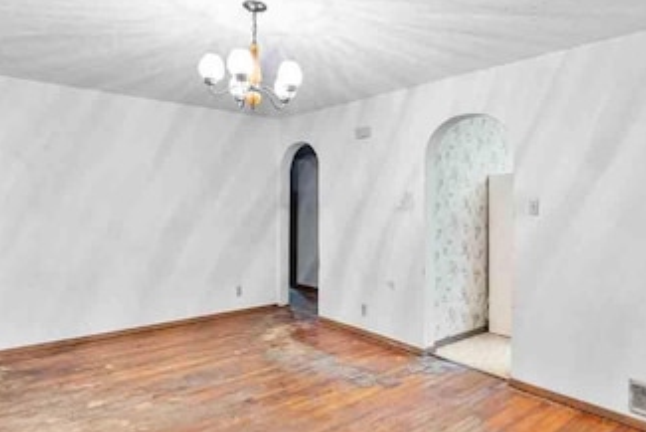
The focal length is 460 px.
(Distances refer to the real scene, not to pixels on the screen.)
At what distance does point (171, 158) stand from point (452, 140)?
2.99 m

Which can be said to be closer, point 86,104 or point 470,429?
point 470,429

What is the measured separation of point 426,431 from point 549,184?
1855 millimetres

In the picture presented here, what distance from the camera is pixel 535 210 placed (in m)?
3.18

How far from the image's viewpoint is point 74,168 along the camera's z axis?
4.68 m

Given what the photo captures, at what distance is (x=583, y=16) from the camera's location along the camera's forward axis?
2.43 meters

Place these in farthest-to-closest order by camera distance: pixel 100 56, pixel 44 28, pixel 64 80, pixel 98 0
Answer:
pixel 64 80
pixel 100 56
pixel 44 28
pixel 98 0

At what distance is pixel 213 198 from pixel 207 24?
2.87 metres

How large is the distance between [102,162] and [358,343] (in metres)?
3.09

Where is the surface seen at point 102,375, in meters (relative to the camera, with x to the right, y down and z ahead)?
(-1.67, 1.24, 3.86)

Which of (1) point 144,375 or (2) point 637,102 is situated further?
(1) point 144,375

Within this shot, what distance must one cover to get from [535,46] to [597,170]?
942mm

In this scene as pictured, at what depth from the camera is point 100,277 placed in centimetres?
484

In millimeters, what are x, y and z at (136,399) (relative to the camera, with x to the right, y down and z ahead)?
(-1240, 1260, 3373)

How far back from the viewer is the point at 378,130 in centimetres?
450

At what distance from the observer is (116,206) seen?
16.0 feet

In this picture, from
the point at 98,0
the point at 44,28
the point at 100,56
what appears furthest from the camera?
the point at 100,56

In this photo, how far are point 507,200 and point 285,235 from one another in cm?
279

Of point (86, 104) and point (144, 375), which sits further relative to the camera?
point (86, 104)

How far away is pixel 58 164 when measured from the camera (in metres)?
4.60

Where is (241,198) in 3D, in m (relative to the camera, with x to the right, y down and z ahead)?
(-0.91, -0.22, 5.65)

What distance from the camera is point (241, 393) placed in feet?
11.2

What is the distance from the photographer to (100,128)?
4783 mm
